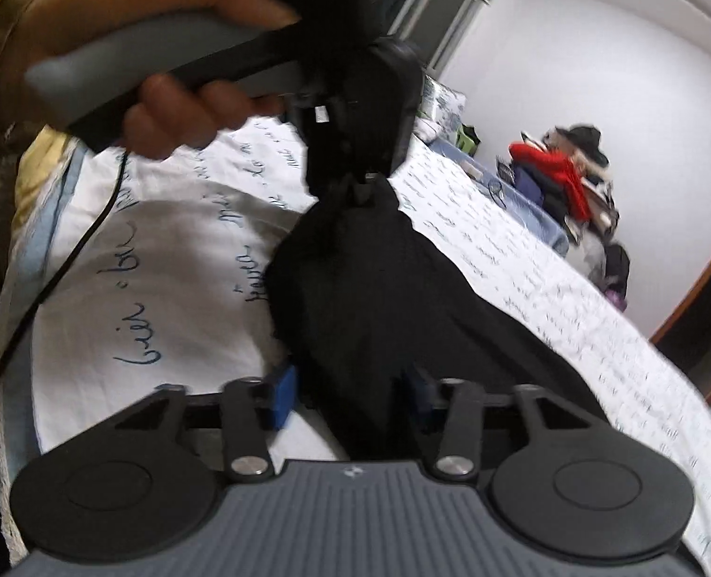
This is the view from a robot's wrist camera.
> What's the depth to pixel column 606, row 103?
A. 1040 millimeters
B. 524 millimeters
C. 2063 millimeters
C.
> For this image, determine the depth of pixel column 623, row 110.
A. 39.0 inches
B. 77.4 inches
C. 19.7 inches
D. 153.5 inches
B.
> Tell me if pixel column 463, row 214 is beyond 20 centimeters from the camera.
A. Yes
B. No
A.
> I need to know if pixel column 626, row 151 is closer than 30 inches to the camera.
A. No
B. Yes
A.
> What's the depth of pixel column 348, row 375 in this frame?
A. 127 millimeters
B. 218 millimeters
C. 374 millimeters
A.
